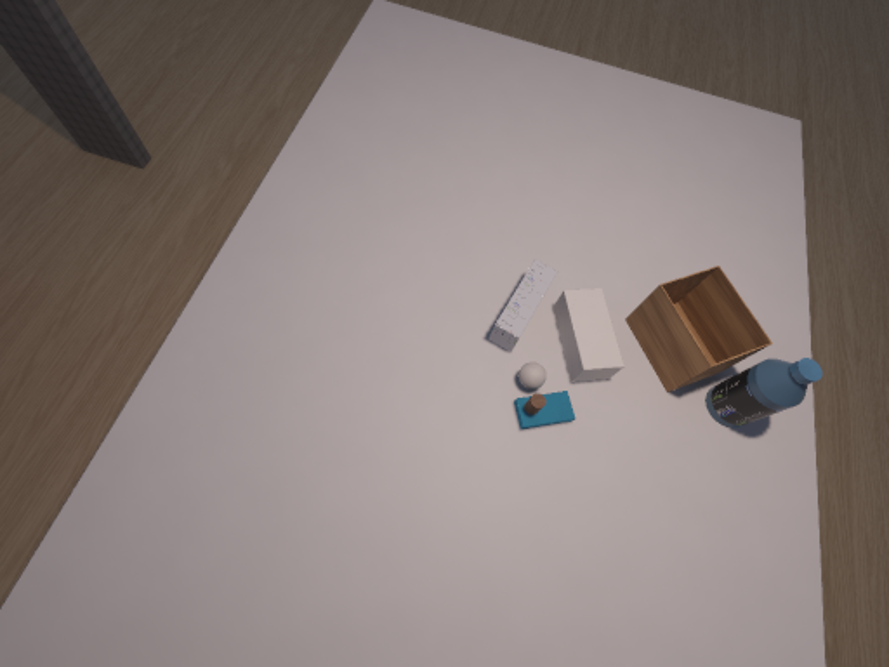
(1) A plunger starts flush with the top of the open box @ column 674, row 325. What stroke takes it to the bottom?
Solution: ~11.0 cm
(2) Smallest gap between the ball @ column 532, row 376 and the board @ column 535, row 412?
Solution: ~0.9 cm
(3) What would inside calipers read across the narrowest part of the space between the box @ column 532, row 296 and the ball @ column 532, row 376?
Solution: ~3.0 cm
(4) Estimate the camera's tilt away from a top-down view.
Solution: ~25 degrees
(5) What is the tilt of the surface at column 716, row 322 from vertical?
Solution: ~0 degrees
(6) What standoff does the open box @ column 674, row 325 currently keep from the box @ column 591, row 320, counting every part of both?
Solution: ~5.3 cm
